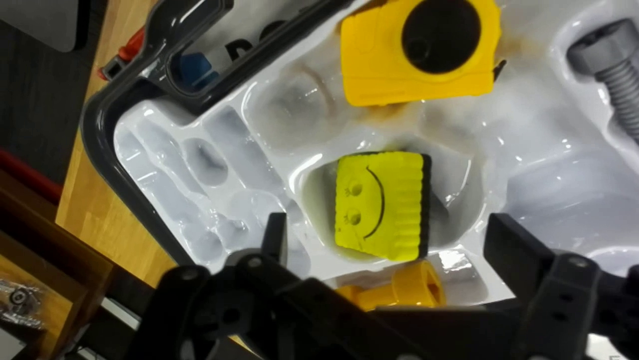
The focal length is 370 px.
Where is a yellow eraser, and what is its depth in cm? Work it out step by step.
Location: (382, 205)
Endpoints: (380, 257), (384, 151)
Apparent size = sqrt((384 - 380)^2 + (257 - 151)^2) = 106 px
Real size: about 4.8 cm
Depth = focal length * real size / apparent size = 370 * 4.8 / 106 = 16.8 cm
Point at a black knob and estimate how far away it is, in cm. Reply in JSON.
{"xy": [424, 55], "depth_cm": 14.3}
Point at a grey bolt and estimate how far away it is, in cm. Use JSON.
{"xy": [614, 65], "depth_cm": 13.1}
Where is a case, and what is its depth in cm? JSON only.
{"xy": [299, 115], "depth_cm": 18.0}
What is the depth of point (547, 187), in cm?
18.6
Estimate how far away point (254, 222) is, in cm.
22.0
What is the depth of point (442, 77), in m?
0.146
